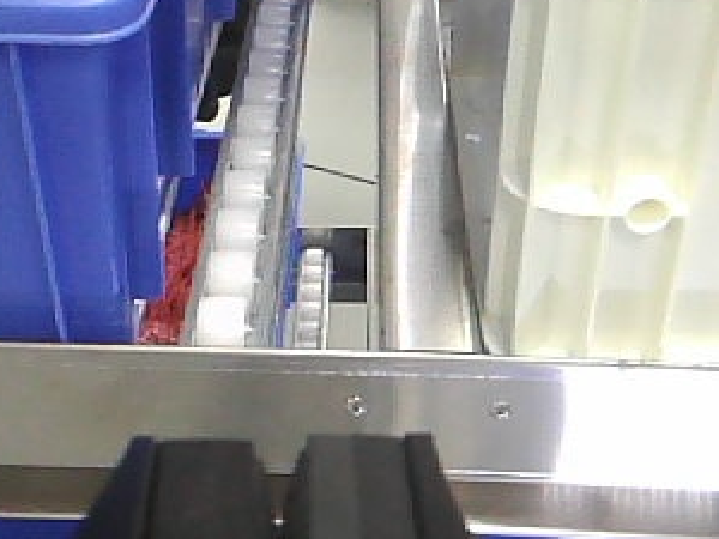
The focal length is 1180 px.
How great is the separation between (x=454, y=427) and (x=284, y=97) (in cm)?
27.3

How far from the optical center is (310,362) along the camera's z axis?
45.1 centimetres

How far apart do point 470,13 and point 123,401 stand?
0.813 feet

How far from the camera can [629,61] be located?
1.291ft

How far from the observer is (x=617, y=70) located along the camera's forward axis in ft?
1.317

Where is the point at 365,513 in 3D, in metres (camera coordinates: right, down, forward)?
(0.000, 0.021, 0.102)

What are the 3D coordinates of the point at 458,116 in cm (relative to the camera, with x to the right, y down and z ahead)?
(5.2, -8.1, 62.3)

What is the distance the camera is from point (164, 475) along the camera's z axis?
10.8 cm

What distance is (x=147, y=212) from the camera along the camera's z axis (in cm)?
46.0

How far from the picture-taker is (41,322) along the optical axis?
46.1cm

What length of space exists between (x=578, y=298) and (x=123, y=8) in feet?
0.656

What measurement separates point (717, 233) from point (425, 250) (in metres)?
0.148

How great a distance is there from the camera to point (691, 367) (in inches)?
17.66

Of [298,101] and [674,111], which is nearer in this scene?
[674,111]

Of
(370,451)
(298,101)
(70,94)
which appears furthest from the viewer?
(298,101)

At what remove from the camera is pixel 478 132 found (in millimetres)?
548

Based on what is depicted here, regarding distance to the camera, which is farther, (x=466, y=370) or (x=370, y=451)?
(x=466, y=370)

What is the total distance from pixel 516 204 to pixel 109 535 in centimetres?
35.9

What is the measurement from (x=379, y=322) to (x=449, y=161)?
5.69 inches

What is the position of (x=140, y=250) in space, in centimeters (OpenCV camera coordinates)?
(-8.7, -0.8, 46.7)

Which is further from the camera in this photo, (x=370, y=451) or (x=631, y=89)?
(x=631, y=89)

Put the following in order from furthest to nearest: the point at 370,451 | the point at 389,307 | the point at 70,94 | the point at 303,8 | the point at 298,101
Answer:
the point at 303,8 > the point at 298,101 > the point at 389,307 > the point at 70,94 > the point at 370,451

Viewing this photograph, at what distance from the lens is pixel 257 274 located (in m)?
0.507
